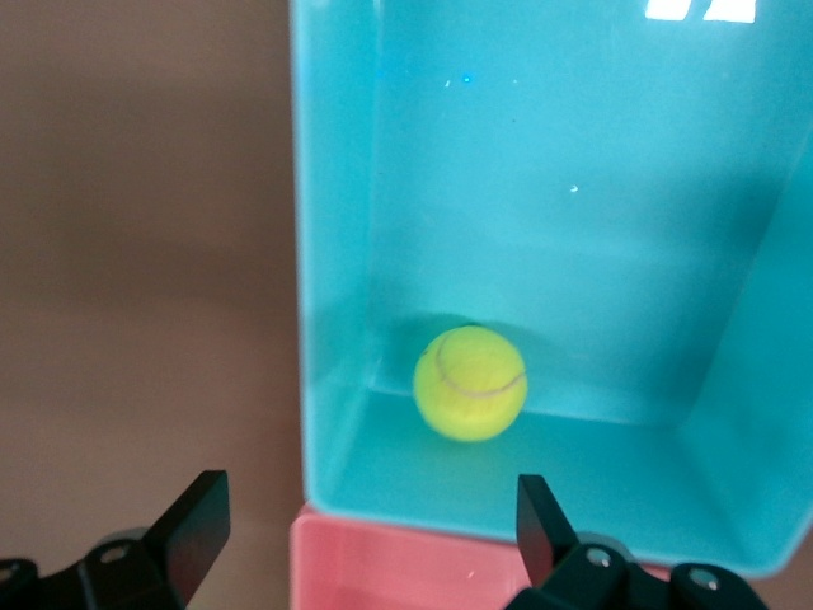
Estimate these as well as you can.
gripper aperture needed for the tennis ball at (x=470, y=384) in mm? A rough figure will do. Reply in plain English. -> Close to 69 mm.
